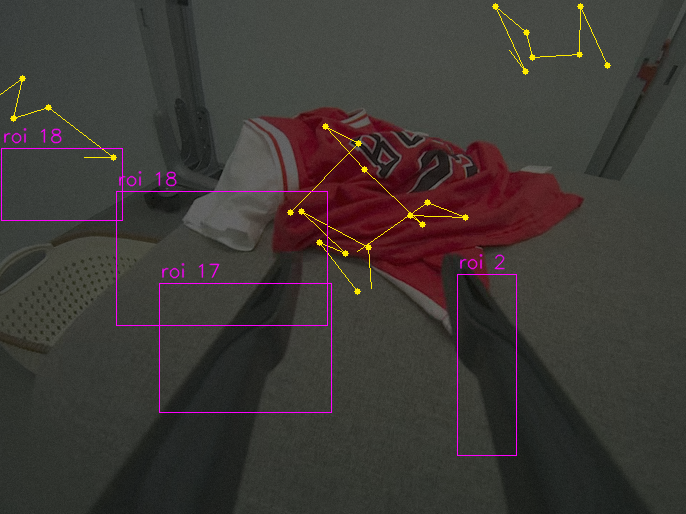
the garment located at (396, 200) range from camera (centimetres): 28.5
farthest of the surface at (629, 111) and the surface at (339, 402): surface at (629, 111)
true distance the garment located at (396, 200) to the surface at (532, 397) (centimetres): 23.4
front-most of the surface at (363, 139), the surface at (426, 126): surface at (363, 139)
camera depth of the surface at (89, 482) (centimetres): 18.3
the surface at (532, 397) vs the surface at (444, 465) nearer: surface at (532, 397)
